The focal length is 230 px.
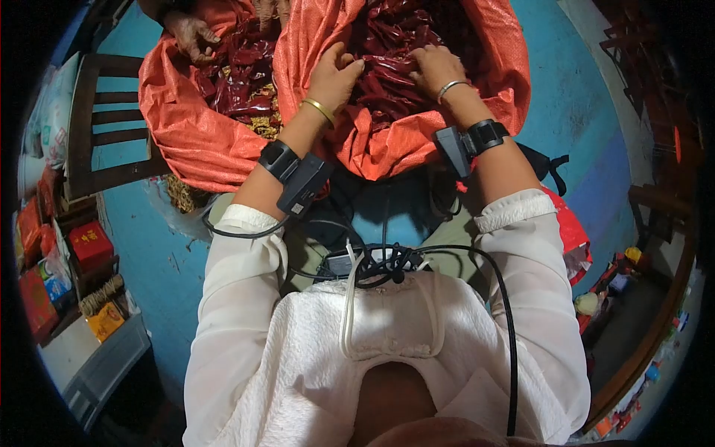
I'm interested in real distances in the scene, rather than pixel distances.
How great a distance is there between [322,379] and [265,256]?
158 mm

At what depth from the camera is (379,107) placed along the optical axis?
1.208 ft

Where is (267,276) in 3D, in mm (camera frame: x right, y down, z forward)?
(-117, 73, 258)

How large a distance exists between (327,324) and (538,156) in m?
0.945

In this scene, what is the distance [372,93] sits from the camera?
1.173 feet

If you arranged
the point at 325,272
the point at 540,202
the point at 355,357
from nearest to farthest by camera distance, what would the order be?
the point at 355,357 < the point at 540,202 < the point at 325,272

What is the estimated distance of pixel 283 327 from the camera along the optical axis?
20.5 cm

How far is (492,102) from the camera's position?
0.263m

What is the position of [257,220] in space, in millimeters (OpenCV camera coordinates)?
(-119, 4, 239)

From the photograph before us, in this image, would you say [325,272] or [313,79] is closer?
[313,79]

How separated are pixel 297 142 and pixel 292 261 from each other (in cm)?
17.2

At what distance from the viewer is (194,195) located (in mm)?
570

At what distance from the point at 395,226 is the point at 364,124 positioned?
1.553ft

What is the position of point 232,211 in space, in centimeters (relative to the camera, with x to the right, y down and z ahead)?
(-15.0, -0.6, 23.4)

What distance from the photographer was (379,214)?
2.430 feet

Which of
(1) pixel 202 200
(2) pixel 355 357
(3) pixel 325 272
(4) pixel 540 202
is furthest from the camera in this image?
(1) pixel 202 200

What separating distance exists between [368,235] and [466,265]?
437mm

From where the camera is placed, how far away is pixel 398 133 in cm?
32.1

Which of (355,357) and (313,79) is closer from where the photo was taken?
(355,357)

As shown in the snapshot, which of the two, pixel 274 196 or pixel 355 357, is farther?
pixel 274 196

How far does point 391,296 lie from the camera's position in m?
0.239

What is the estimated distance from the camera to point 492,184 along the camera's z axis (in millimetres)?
243

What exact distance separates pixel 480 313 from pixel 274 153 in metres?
0.277
